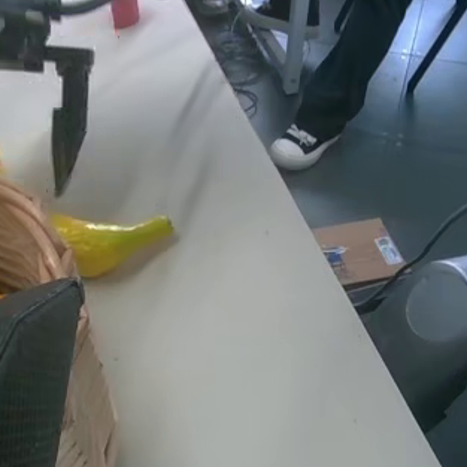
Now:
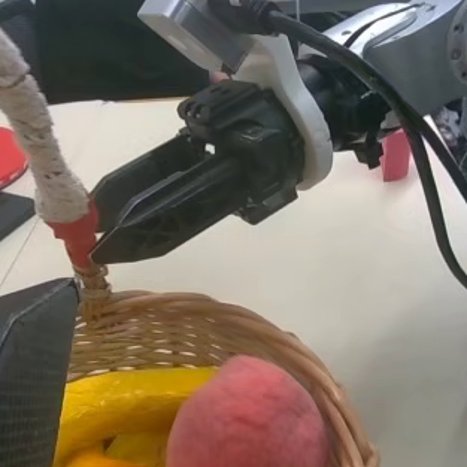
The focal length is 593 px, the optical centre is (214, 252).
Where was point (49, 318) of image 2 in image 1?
on the gripper
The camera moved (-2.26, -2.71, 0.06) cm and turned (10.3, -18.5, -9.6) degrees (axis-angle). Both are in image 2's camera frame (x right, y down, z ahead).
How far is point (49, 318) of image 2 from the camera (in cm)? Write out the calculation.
Same point in image 1: it moves with the camera, so can't triangulate
Depth ≈ 8.7 cm
